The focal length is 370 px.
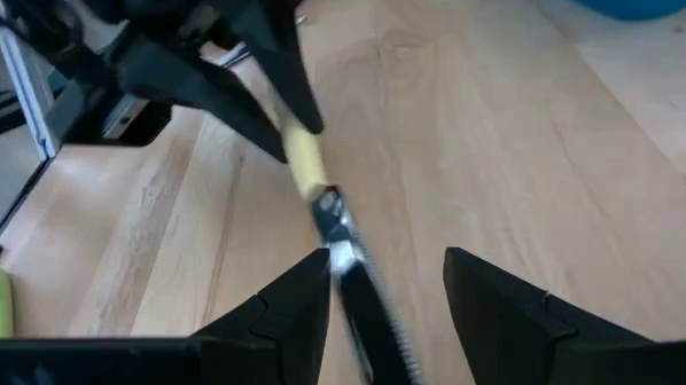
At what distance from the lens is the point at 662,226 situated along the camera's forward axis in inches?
4.50

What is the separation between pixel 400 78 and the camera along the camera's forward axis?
218 mm

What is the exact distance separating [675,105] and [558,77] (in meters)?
0.05

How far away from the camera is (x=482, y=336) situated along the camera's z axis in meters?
0.08

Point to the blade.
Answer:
(369,313)

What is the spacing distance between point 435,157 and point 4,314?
0.829 feet

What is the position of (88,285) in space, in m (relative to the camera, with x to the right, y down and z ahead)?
(-0.146, 0.054, 0.213)

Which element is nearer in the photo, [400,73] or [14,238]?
[400,73]

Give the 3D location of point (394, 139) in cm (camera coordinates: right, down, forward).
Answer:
(2.6, -2.7, 18.8)

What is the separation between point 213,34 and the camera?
195mm

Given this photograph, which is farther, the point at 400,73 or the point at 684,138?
the point at 400,73

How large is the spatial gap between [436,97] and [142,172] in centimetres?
21.3

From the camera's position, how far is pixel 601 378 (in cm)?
4.7

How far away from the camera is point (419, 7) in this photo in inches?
10.32

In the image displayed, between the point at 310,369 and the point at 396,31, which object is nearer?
the point at 310,369

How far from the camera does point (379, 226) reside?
0.520ft

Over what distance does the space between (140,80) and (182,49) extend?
2.4cm

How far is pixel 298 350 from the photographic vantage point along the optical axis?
6.9cm
